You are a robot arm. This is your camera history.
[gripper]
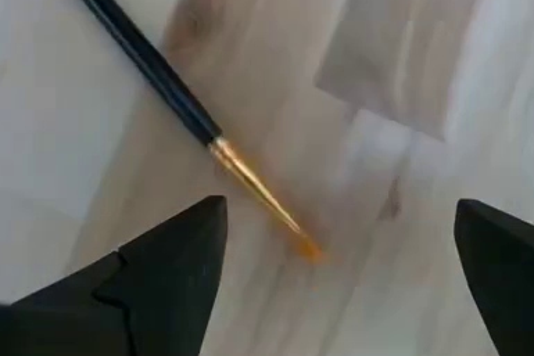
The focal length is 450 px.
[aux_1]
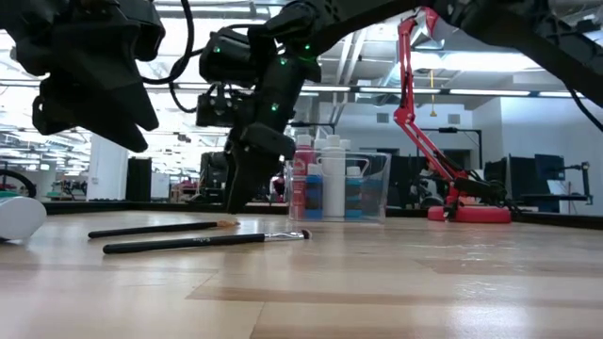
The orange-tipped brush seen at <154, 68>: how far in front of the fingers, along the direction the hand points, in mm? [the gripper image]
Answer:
27 millimetres.
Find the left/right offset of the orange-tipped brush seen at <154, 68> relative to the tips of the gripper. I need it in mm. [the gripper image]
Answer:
Left: 51 millimetres.
